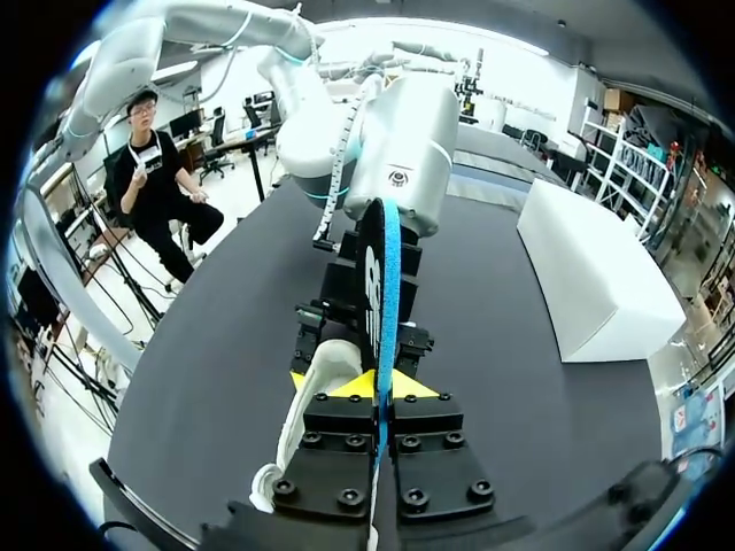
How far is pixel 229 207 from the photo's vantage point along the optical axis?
215.0 centimetres

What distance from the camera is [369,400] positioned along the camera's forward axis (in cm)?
8.3

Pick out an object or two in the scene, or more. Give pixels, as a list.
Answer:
- insole [386,288]
- shoe [315,389]

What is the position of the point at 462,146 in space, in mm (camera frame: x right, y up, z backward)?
(424, 745, -1121)

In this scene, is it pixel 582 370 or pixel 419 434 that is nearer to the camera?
pixel 419 434

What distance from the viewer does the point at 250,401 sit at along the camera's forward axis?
23.7 cm

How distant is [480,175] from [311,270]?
0.855m

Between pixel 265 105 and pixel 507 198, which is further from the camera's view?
pixel 265 105

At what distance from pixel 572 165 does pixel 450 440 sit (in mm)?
3564

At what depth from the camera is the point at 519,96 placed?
7.892 feet

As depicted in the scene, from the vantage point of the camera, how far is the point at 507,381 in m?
0.272

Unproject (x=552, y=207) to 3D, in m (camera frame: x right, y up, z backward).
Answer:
(0.320, 0.143, -0.362)

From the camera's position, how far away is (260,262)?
406 mm

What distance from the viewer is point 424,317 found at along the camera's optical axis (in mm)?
342

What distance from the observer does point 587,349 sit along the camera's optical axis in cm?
25.0

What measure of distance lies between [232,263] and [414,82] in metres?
0.428

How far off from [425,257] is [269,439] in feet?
1.237

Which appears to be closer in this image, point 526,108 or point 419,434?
point 419,434
